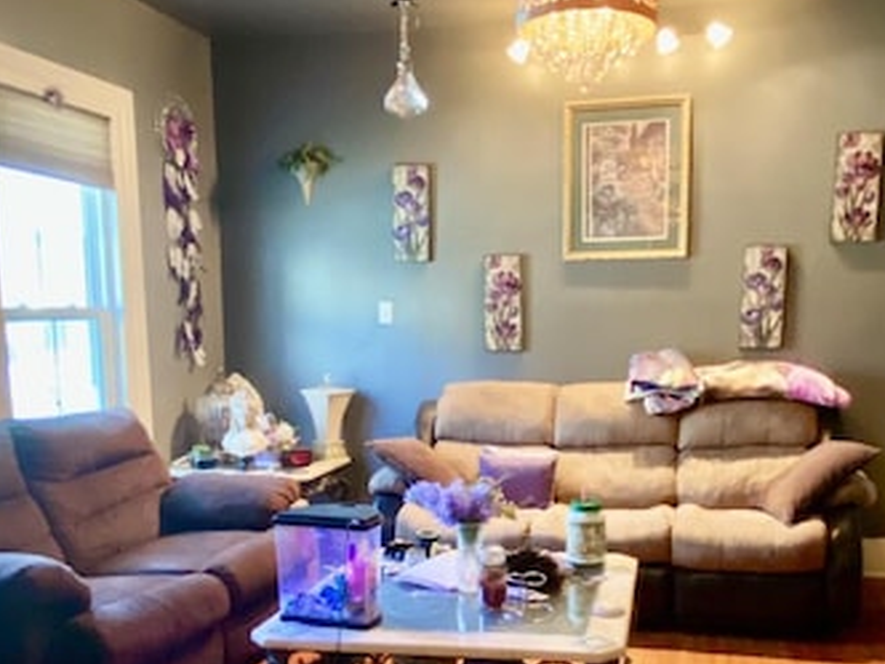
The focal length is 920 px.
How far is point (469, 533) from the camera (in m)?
2.869
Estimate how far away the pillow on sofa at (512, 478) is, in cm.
426.2
